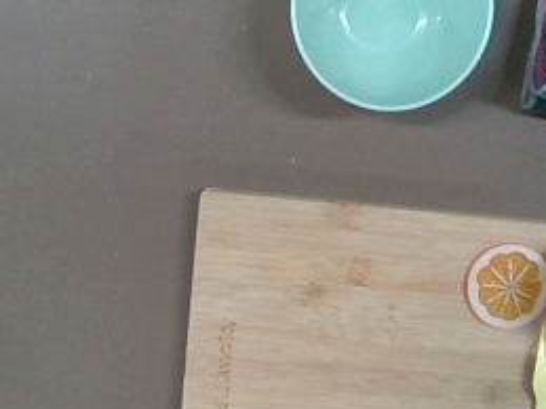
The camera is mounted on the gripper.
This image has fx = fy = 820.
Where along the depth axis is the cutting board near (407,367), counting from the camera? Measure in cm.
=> The cutting board near (407,367) is at a depth of 55.5 centimeters.
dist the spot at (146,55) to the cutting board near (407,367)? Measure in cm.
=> The cutting board near (407,367) lies at a distance from the spot at (146,55) of about 27.3 centimeters.
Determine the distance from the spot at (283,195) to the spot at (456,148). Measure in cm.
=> Going straight from the spot at (283,195) to the spot at (456,148) covers 12.0 centimeters.
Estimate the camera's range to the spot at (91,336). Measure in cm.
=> The range from the camera to the spot at (91,336) is 56.8 centimeters.
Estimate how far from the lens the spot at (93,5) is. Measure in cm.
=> Relative to the camera, the spot at (93,5) sits at a depth of 53.3 centimeters.
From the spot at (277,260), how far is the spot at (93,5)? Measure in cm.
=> Between the spot at (277,260) and the spot at (93,5), the distance is 20.6 centimeters.
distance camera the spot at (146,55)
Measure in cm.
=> The spot at (146,55) has a depth from the camera of 53.8 centimeters.
